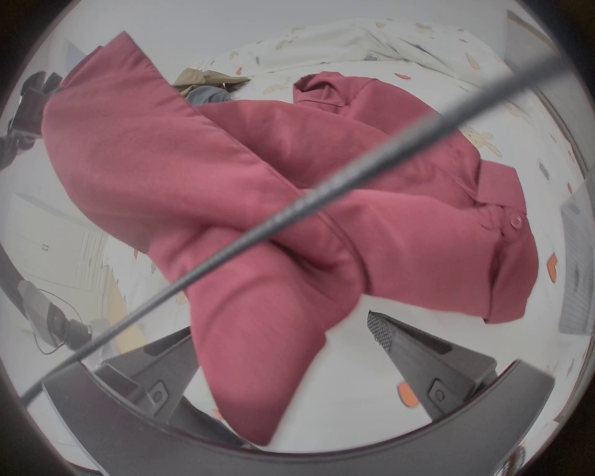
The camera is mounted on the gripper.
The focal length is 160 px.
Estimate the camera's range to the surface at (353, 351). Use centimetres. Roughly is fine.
Roughly 13cm.
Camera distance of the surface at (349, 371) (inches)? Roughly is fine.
That's 5in.
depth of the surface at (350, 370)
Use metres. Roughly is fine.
Close to 0.13m.
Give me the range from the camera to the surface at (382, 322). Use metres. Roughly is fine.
Its depth is about 0.07m.
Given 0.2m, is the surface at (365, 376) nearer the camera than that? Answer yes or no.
yes
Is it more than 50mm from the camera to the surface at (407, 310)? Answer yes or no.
yes
